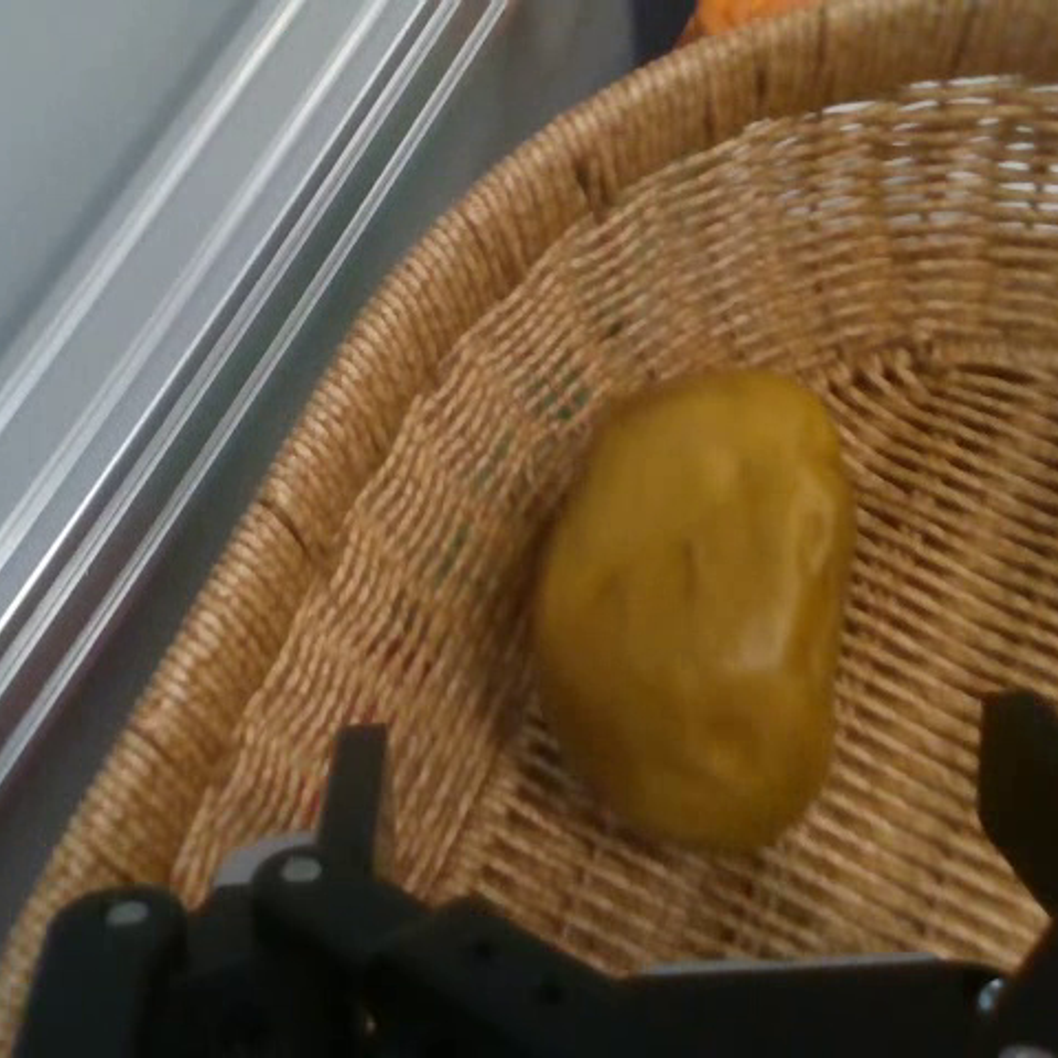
<question>To pick up the yellow-brown potato, how wide is it across (mm)?</question>
<answer>56 millimetres.</answer>
<question>Find the distance between the wicker basket and the camera. I need it in mm.</question>
<answer>266 millimetres.</answer>
<question>Let me know the length of the yellow-brown potato. I need it in mm.</question>
<answer>91 millimetres.</answer>
